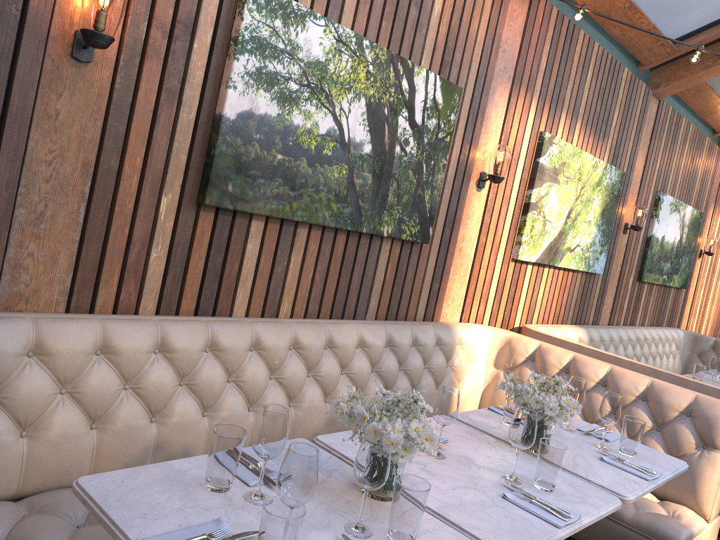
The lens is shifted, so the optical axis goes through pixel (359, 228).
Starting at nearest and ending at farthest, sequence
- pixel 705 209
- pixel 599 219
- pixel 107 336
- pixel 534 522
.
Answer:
pixel 534 522, pixel 107 336, pixel 599 219, pixel 705 209

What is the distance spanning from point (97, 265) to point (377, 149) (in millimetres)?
1582

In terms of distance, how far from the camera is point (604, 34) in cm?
535

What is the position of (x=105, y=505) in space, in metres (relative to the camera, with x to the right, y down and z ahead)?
(-0.59, 0.65, 1.45)

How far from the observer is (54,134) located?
2283mm

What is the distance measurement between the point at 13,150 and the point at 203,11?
0.95 metres

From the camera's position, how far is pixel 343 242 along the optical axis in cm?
343

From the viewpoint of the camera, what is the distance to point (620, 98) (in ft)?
18.6

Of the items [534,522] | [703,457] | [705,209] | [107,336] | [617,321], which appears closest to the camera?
[534,522]

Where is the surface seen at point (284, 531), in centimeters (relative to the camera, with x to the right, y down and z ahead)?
(-15, 61, 126)

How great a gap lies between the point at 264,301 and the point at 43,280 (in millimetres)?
1075

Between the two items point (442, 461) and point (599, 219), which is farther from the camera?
point (599, 219)

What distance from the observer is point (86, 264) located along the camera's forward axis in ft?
7.99

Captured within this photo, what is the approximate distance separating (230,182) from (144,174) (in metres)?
0.38

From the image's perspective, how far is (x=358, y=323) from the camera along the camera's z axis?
3.44 m

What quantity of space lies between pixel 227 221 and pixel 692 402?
8.92ft

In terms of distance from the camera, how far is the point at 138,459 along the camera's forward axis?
2.38 meters

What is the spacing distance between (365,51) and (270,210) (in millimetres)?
983

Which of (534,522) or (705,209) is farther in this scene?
(705,209)

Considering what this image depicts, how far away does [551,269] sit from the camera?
5275mm

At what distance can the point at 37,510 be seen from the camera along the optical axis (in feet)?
6.70

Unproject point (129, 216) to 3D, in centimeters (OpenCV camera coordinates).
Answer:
(-94, -5, 253)

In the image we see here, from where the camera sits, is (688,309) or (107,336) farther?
(688,309)
